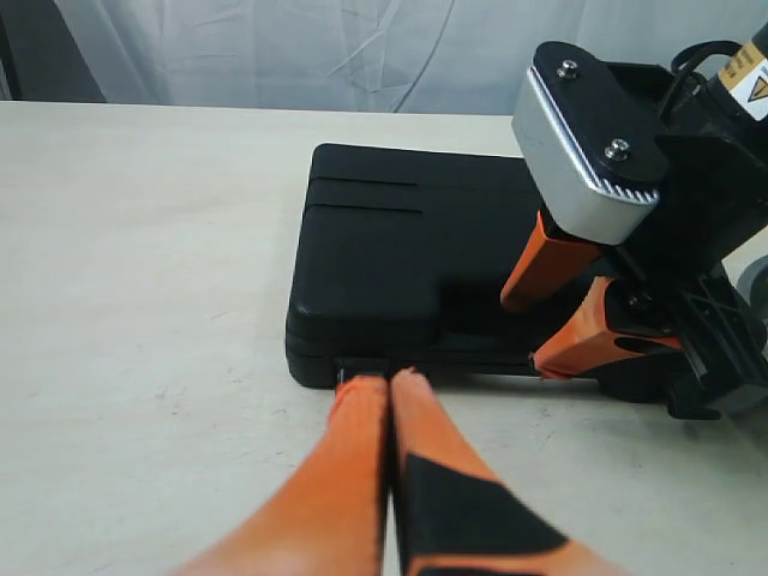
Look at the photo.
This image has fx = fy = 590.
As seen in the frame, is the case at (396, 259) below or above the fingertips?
Above.
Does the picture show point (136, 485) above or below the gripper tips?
Below.
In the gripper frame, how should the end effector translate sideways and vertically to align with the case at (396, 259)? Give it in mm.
Right 7mm, then down 55mm.
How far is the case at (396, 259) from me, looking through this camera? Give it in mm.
365mm.
